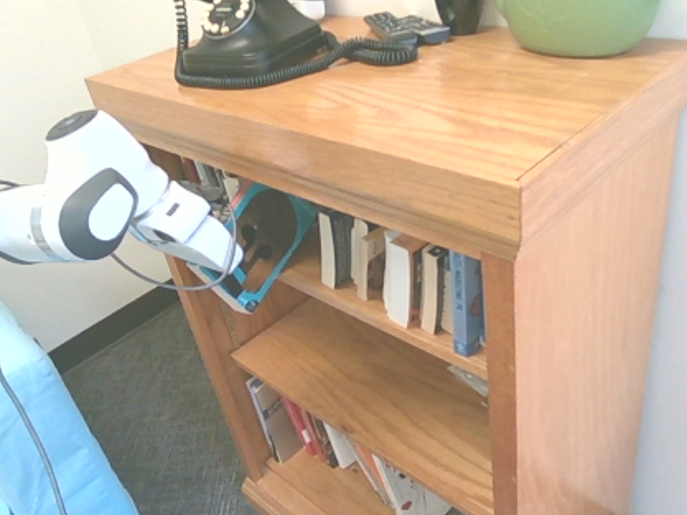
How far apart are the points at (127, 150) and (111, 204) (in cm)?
7.6
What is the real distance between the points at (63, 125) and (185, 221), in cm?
17.4
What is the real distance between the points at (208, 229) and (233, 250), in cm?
4.4
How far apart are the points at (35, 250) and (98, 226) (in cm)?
8.8
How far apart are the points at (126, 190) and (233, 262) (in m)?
0.166
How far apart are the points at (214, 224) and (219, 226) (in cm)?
0.7
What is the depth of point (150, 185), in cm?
79.9
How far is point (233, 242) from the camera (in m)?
0.840
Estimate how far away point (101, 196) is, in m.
0.717
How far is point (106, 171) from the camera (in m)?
0.737
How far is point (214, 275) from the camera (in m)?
0.924
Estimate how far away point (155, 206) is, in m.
0.807
